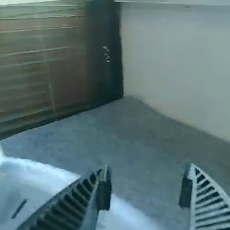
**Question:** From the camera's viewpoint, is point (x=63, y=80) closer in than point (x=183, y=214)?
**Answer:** No.

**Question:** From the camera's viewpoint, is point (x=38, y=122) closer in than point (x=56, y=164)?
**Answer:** No.

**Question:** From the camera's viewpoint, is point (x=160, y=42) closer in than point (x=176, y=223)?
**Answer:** No.

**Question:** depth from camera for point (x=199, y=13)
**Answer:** 453 mm.

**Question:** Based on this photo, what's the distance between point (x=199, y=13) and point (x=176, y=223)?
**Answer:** 327 mm.

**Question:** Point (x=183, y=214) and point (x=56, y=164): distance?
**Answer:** 228 mm.

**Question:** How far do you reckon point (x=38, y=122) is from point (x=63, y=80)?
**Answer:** 117 mm.

